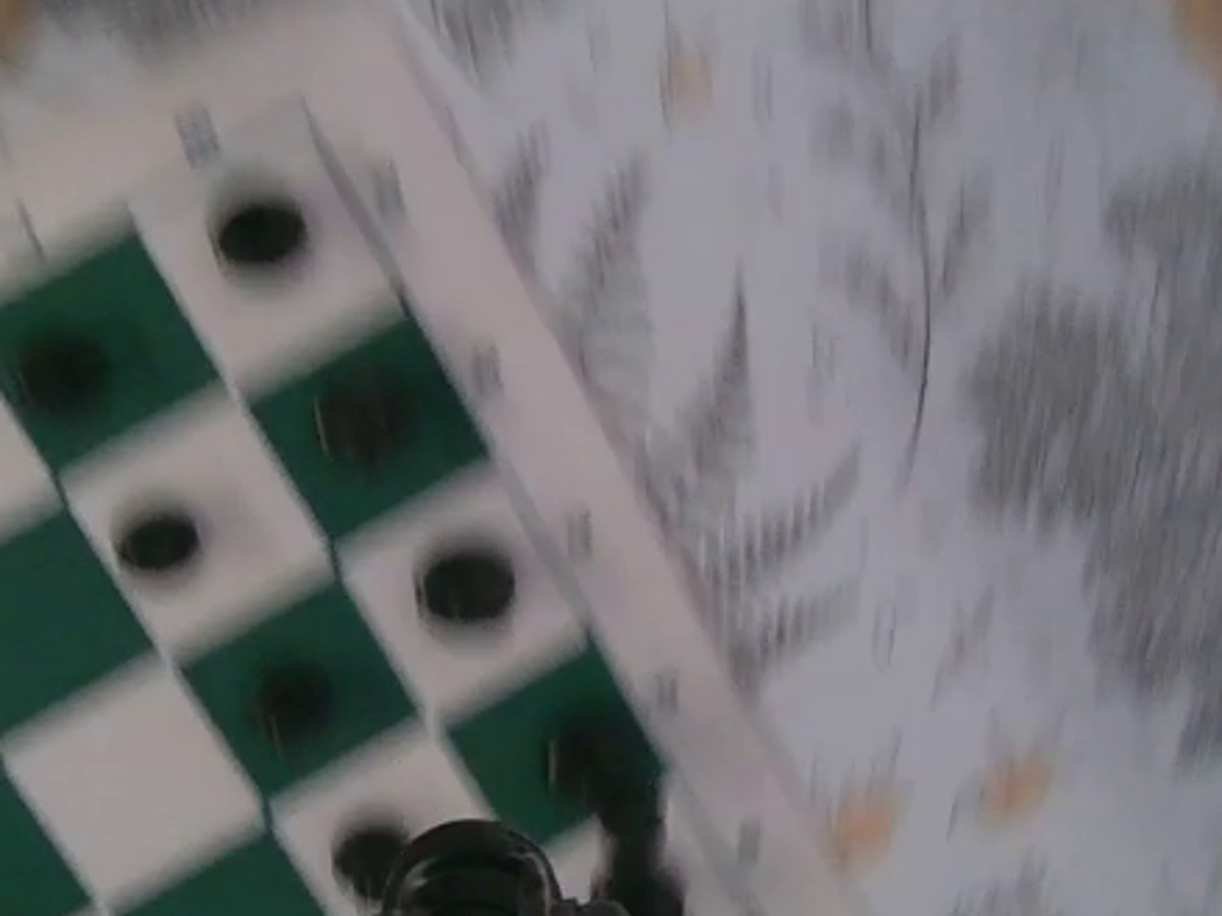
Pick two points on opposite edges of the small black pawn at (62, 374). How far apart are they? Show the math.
True size ≈ 1.6 cm
Opposite edges: (15, 374), (107, 374)
Size in the image = 107 − 15 = 92 px
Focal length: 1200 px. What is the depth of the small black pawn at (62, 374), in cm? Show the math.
Depth = focal length × true size ÷ size in the image = 1200 × 1.6 ÷ 92 = 20.9 cm
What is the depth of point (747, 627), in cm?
24.3
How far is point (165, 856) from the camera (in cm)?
23.3
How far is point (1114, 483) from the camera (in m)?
0.248
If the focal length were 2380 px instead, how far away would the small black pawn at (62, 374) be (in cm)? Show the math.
Depth = focal length × true size ÷ size in the image = 2380 × 1.6 ÷ 92 = 41.4 cm
